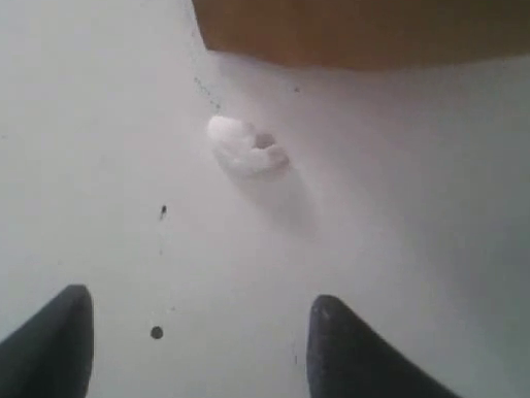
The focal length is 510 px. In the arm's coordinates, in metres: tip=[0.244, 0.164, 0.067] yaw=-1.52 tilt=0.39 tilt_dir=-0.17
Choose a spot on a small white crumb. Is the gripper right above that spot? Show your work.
Small white crumb: pixel (245, 151)
Going straight down, the gripper lands at: (185, 288)
Offset right in the picture ~ 0.020 m
Offset up in the picture ~ 0.048 m
Picture right, in the arm's axes = (cos(yaw), sin(yaw)) = (cos(-1.52), sin(-1.52)) = (0.051, -0.999)
Picture up, in the arm's axes = (-sin(yaw), cos(yaw)) = (0.999, 0.051)
Move = offset right * picture right + offset up * picture up = 0.020 * (0.051, -0.999) + 0.048 * (0.999, 0.051) = (0.049, -0.018) m
Goal = tip + move = (0.244, 0.164) + (0.049, -0.018) = (0.293, 0.146) m
Length of the move = sqrt(0.049**2 + (-0.018)**2) = 0.052 m
Lined up (within 0.02 m)? 0.052 >= 0.02, so no
